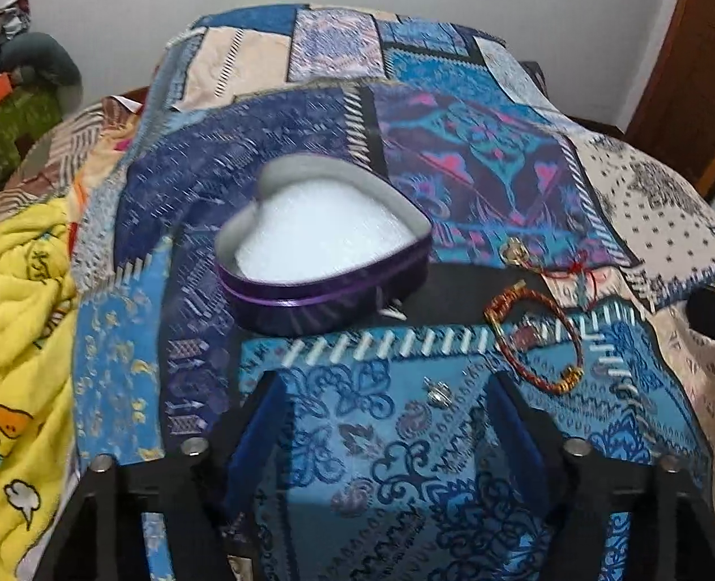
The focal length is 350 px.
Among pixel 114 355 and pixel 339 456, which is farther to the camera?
pixel 114 355

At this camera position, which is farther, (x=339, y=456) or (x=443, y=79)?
(x=443, y=79)

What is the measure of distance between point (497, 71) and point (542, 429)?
2.409 ft

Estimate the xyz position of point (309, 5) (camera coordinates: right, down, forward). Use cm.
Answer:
(-12.3, -63.3, 57.9)

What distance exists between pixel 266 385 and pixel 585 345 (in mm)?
164

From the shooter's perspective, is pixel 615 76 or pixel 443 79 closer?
pixel 443 79

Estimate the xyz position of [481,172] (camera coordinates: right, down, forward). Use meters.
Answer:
(0.091, -0.088, 0.237)

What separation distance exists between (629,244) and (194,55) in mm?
643

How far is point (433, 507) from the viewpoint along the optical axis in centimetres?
11.2

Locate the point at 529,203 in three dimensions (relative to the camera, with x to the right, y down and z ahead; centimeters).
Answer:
(13.0, -6.7, 23.6)

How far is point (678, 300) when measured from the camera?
0.552ft

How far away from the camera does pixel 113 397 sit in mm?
155

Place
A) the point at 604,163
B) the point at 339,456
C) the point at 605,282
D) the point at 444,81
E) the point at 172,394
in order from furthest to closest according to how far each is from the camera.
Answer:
the point at 444,81
the point at 604,163
the point at 605,282
the point at 172,394
the point at 339,456

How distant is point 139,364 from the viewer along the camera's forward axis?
154 millimetres

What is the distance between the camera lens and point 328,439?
12.5cm

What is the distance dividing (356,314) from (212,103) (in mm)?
416

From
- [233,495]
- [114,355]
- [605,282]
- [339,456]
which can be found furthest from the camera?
[605,282]

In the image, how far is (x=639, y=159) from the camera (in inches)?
10.55

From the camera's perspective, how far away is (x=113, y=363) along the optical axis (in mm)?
168

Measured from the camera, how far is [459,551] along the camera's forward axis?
10.1cm

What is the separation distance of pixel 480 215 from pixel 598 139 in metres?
0.29

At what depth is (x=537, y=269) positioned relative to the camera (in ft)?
0.65

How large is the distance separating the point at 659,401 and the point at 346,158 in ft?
0.84
